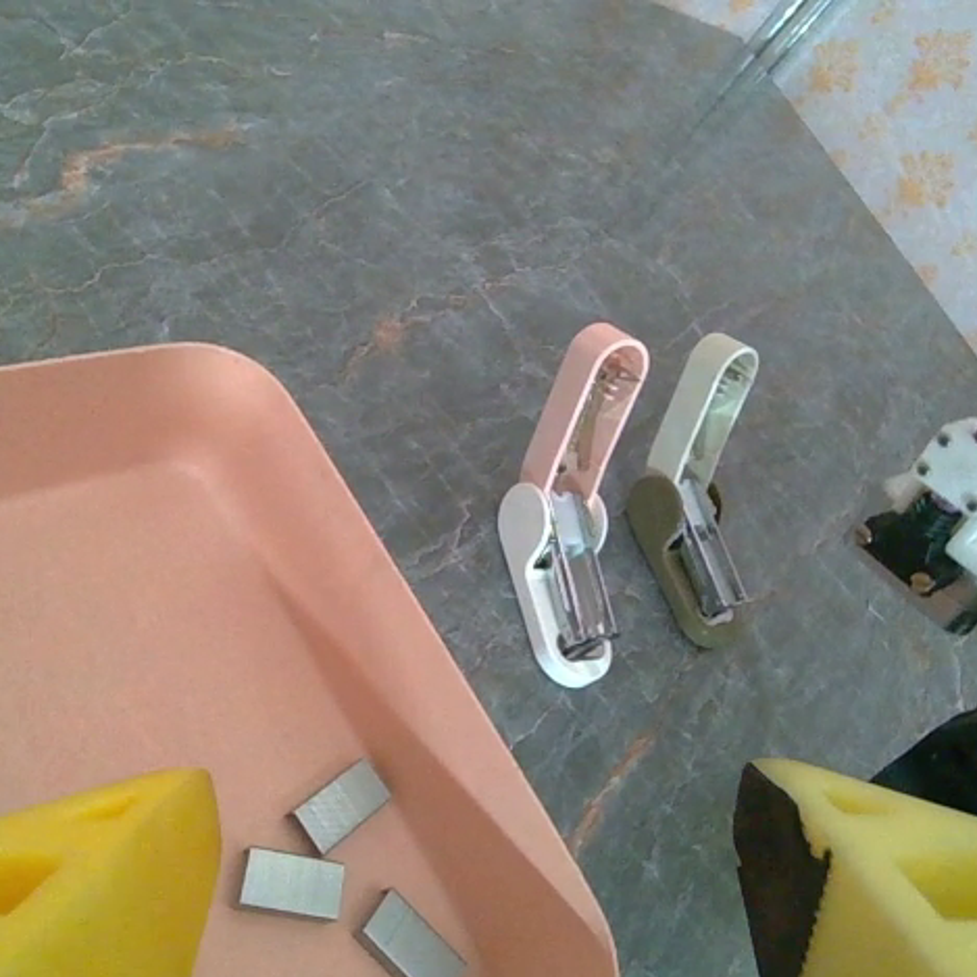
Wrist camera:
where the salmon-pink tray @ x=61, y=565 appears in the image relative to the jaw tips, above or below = above
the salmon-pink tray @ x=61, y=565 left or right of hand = left
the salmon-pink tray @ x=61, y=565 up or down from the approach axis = down
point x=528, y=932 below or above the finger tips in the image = below
